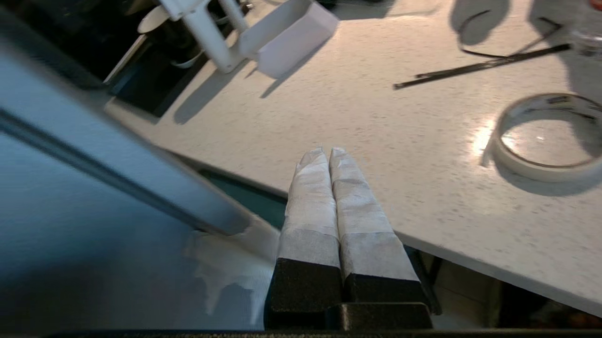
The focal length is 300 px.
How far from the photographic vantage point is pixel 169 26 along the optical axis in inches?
24.64

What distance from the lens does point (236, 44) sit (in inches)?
24.00

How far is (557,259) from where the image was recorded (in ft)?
0.827

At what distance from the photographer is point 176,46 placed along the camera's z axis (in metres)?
0.660

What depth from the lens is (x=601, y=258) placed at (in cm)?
24.2

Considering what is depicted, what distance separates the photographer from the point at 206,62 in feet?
2.192

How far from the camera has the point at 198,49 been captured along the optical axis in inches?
26.94

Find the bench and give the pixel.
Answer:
[376, 140]
